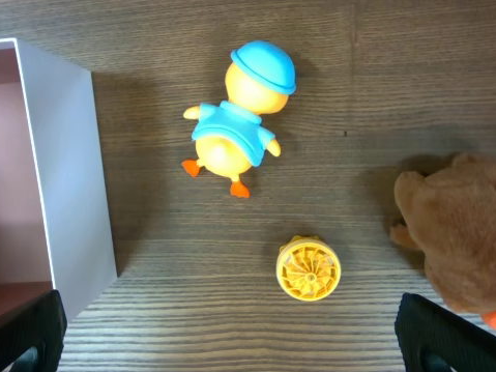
Q: in the gripper's frame, how should the end effector translate to align with the blue hat? Roughly is fine. -> Right: 20 mm / up: 52 mm.
Please report the left/right offset of the brown plush toy at pixel (478,209) from the gripper. Roughly is fine. -> Right: 149 mm.
Which of these is nearer to the robot's fingertips: the round yellow ribbed toy at pixel (309,263) or the duck? -> The duck.
